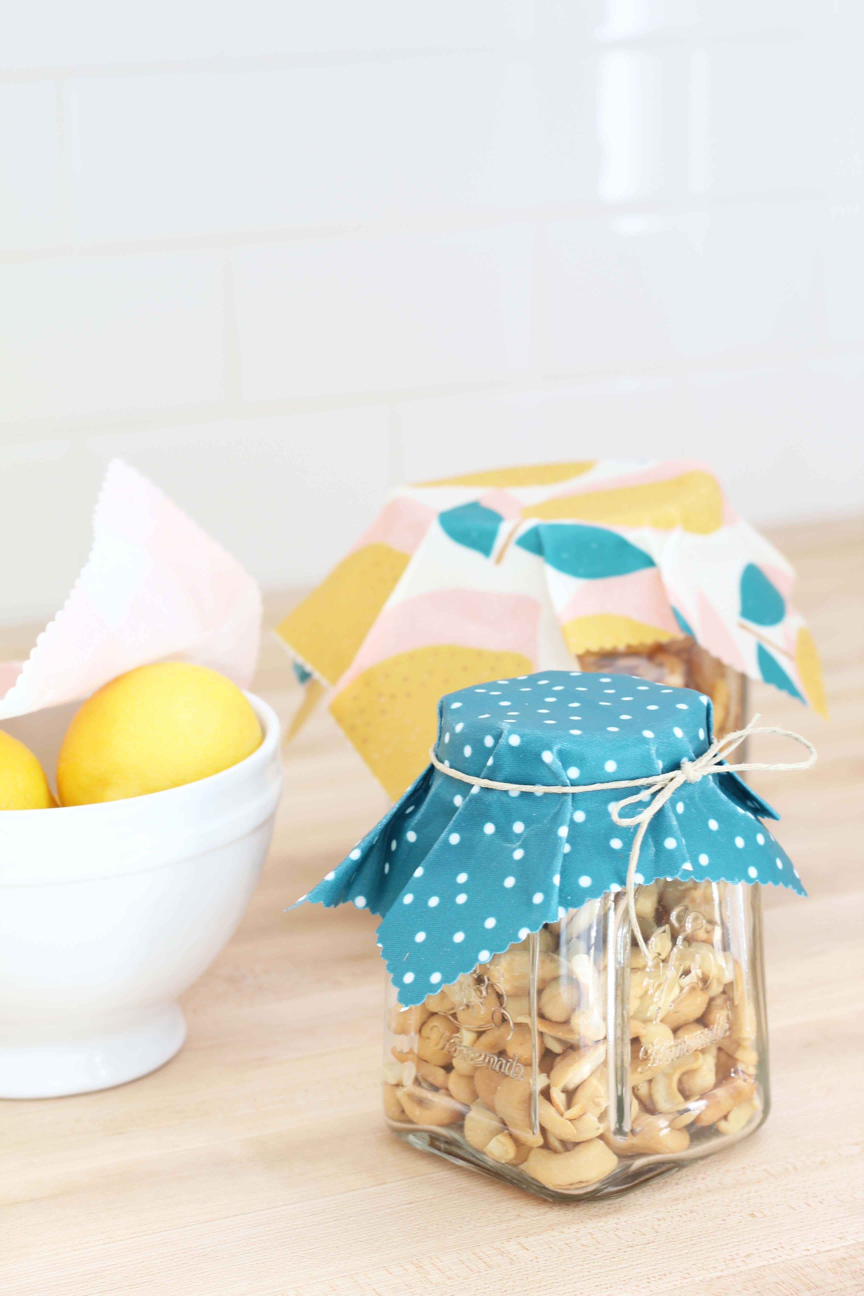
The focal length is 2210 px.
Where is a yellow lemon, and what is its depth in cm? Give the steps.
Position in the image: (153, 734)
Edge pixels: (57, 767), (246, 703)
Span in pixels = √((246 − 57)² + (767 − 703)²) = 200 px
Physical span ≈ 5.6 cm
Distance = focal length × physical span ÷ span in pixels = 2210 × 5.6 ÷ 200 = 61.9 cm
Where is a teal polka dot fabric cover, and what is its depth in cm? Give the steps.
Position in the image: (543, 841)
Edge pixels: (310, 900), (710, 740)
Span in pixels = √((710 − 310)² + (900 − 740)²) = 431 px
Physical span ≈ 11.1 cm
Distance = focal length × physical span ÷ span in pixels = 2210 × 11.1 ÷ 431 = 56.9 cm
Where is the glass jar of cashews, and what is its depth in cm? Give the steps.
Position in the image: (573, 935)
Edge pixels: (565, 1199), (580, 674)
Span in pixels = √((580 − 565)² + (1199 − 674)²) = 525 px
Physical span ≈ 13.7 cm
Distance = focal length × physical span ÷ span in pixels = 2210 × 13.7 ÷ 525 = 57.7 cm
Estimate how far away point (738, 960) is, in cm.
59.8
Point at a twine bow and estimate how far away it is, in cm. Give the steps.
Position in the image: (654, 789)
Edge pixels: (437, 769), (815, 756)
Span in pixels = √((815 − 437)² + (769 − 756)²) = 378 px
Physical span ≈ 9.7 cm
Distance = focal length × physical span ÷ span in pixels = 2210 × 9.7 ÷ 378 = 56.7 cm
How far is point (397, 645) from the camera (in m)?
0.73
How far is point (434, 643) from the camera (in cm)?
73.2
